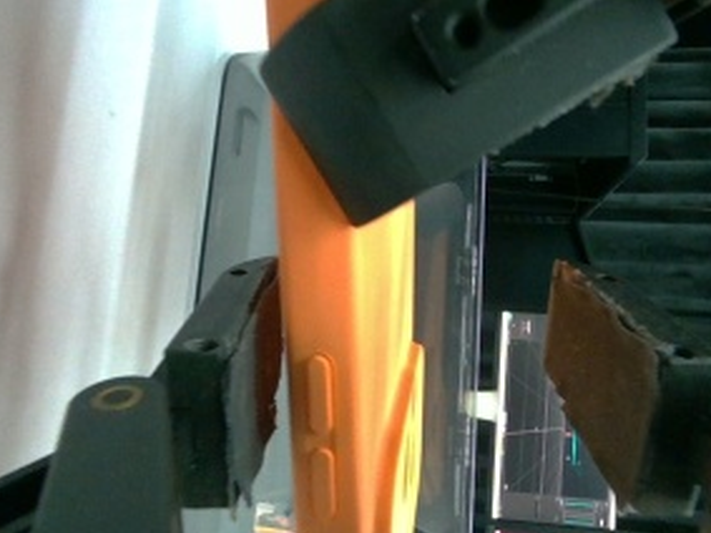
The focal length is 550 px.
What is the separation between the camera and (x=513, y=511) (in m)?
1.531

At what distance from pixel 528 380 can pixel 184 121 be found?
1501 mm

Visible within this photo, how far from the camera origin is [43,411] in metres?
0.126

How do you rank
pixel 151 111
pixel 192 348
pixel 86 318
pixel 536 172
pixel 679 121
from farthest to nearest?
pixel 679 121
pixel 536 172
pixel 151 111
pixel 86 318
pixel 192 348

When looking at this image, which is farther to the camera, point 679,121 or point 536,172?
point 679,121

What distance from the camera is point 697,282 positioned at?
181.1 centimetres

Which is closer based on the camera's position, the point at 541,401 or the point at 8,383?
the point at 8,383

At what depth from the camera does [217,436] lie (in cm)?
6.8

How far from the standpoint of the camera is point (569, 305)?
94 millimetres

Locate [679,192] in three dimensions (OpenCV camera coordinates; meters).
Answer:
(1.104, -0.253, 1.834)

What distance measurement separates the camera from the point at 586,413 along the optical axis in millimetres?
87

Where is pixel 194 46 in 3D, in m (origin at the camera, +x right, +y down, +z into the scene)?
(-0.055, -0.075, 0.185)

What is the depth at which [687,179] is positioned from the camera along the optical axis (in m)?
1.831

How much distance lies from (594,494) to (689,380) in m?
1.674

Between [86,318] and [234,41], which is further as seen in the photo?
[234,41]

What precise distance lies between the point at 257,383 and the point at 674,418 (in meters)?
0.055

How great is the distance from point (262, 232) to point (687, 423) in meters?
0.202

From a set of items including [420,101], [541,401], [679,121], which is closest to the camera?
[420,101]

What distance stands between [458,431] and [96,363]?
22.9 cm

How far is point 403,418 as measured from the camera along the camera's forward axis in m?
0.088

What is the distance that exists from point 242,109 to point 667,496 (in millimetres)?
196

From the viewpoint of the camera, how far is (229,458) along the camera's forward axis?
69 millimetres

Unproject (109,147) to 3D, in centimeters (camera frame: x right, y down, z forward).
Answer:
(-6.5, -3.2, 14.4)
